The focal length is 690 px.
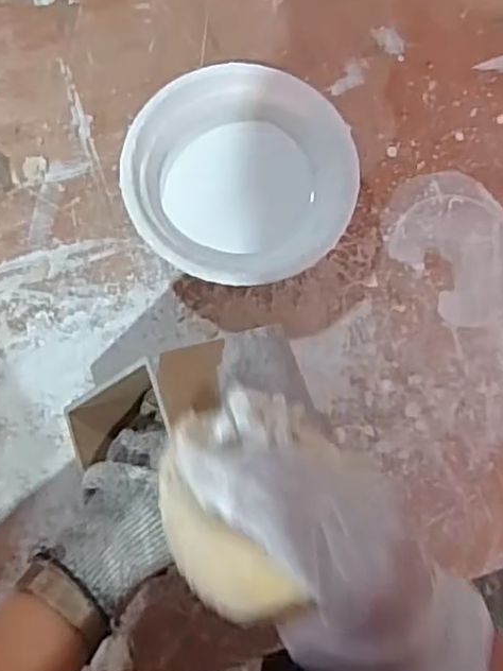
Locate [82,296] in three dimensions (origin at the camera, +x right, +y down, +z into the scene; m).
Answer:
(-0.133, -0.032, 0.533)

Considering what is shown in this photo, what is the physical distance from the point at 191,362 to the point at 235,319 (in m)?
0.143

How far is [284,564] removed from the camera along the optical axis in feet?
1.058

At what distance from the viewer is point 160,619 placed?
0.501 meters

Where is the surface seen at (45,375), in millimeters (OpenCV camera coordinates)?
(-156, 27, 521)

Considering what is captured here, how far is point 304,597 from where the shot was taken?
1.057 feet

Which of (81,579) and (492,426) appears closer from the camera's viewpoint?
(81,579)

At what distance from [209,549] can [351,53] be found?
0.436 metres

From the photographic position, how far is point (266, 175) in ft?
1.785

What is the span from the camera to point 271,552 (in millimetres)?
324

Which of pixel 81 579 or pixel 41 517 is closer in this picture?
pixel 81 579

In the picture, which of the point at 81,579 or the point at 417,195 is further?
the point at 417,195

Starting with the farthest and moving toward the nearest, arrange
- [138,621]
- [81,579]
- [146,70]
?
[146,70] → [138,621] → [81,579]

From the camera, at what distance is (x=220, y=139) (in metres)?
0.541

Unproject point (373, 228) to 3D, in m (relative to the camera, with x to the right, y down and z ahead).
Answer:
(0.098, -0.089, 0.558)

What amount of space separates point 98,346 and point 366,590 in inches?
11.31

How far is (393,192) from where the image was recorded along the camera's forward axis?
564 mm

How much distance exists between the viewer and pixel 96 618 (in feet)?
1.203

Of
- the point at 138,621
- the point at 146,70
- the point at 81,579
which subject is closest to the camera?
the point at 81,579

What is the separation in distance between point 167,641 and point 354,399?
0.688 feet

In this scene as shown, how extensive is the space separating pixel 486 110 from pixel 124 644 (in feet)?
1.635

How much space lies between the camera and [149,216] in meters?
0.494

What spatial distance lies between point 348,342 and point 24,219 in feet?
0.900
